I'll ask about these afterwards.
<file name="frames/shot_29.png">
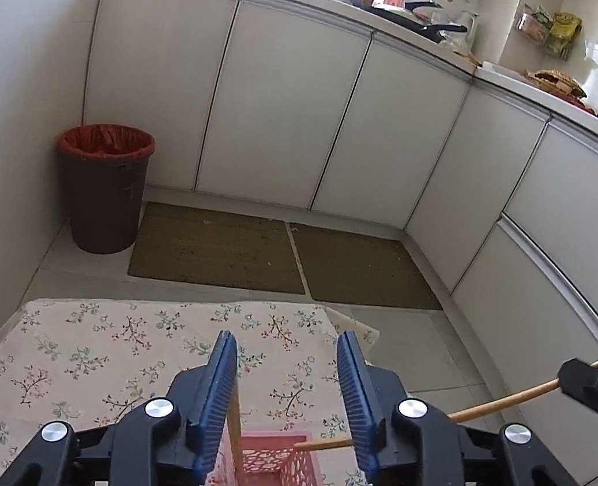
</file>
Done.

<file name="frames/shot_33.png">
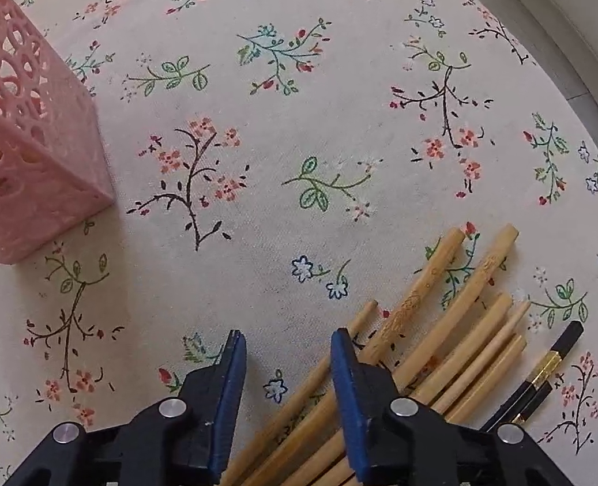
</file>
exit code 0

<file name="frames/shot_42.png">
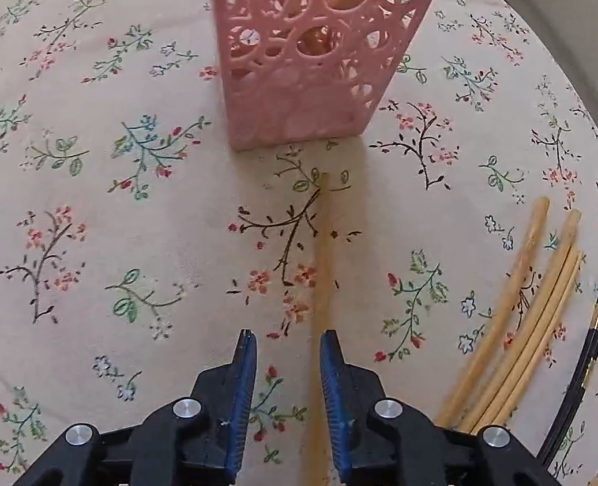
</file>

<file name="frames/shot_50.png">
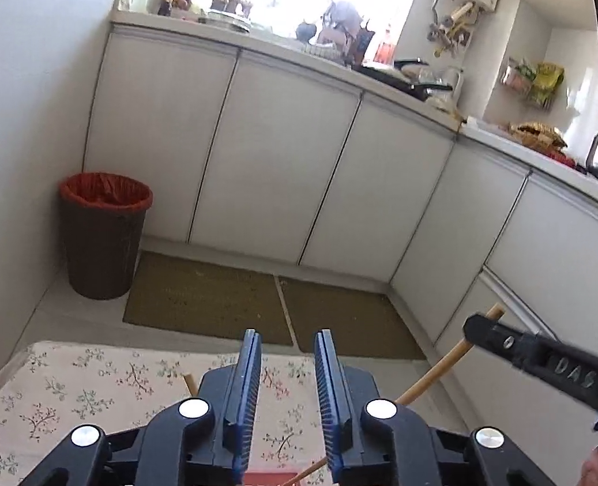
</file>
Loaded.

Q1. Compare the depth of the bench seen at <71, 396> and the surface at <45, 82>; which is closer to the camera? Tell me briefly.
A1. Going with the bench seen at <71, 396>.

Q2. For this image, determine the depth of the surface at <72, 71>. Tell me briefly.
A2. Maybe 667 mm.

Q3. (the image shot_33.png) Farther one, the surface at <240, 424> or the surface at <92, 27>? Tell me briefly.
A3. Probably the surface at <92, 27>.

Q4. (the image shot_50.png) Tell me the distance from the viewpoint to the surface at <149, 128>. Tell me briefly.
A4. About 965 mm.

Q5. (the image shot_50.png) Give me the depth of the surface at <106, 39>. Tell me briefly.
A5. Its depth is about 800 mm.

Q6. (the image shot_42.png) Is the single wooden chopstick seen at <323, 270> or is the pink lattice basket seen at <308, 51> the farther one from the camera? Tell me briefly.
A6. Looks like the single wooden chopstick.

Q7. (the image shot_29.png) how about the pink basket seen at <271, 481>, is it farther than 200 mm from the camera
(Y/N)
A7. Y.

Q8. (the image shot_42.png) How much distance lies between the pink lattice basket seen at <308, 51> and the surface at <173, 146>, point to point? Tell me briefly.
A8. approx 85 mm

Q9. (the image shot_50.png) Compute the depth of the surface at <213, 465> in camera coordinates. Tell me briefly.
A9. The depth is 62 mm.

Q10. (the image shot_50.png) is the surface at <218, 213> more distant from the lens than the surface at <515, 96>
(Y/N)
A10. N.

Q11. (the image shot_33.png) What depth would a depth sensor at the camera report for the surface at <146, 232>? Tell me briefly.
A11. I'd estimate 136 mm.

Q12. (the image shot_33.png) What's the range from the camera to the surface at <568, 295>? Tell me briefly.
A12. 136 mm from the camera.

